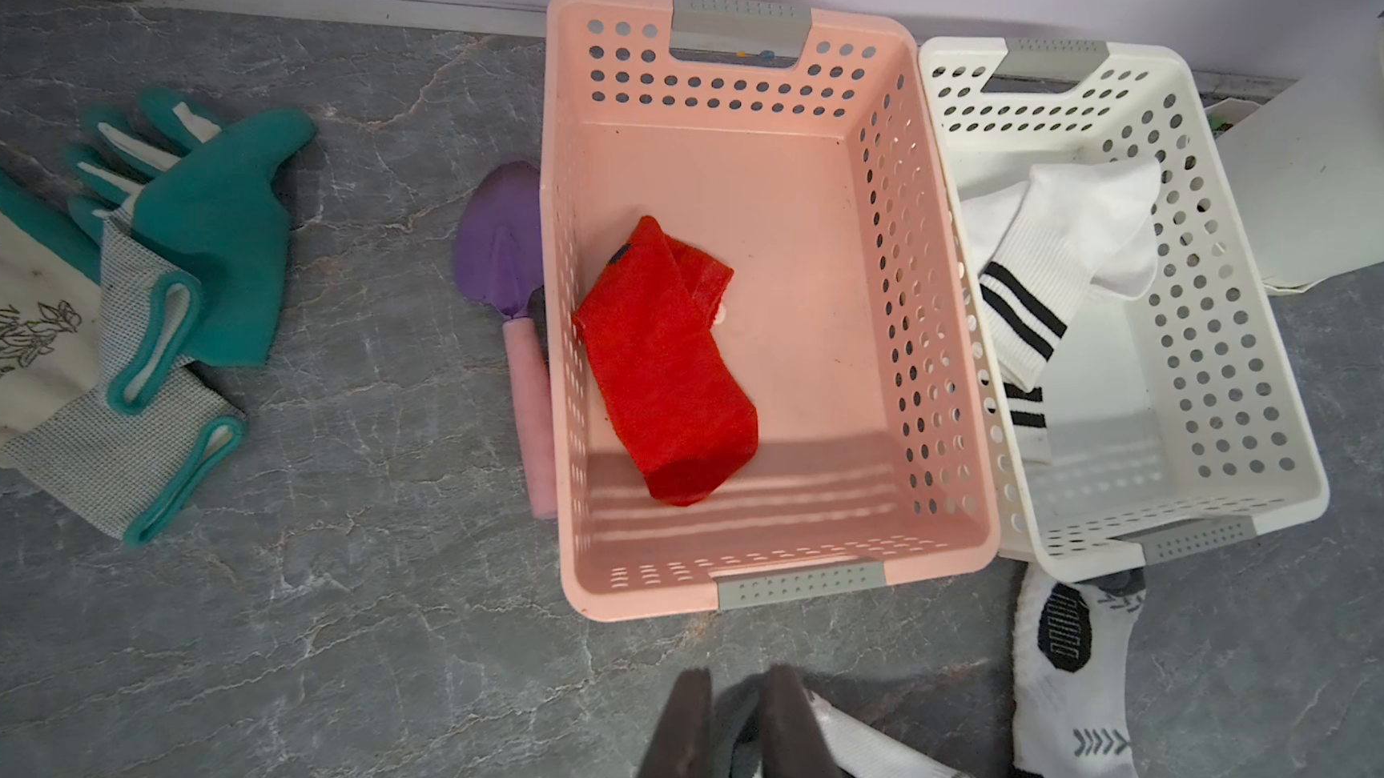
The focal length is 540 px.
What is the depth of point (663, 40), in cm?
30.8
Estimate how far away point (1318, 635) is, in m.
0.396
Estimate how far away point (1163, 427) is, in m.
0.396
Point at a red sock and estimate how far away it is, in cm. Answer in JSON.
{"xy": [679, 410], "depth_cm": 30.4}
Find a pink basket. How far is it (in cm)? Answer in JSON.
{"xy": [780, 166], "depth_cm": 37.7}
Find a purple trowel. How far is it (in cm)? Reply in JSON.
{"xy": [497, 256], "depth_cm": 30.4}
